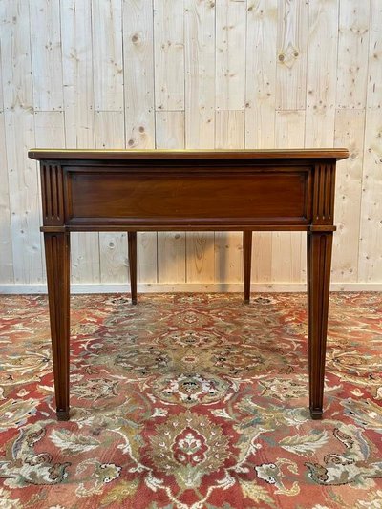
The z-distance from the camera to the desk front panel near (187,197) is 5.3 ft.
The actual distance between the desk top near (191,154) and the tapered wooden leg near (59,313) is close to 2.0 ft.
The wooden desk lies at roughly 5.3 ft from the camera.
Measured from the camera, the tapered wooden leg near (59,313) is 5.3 ft away.
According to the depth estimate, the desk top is 5.1 ft from the camera.
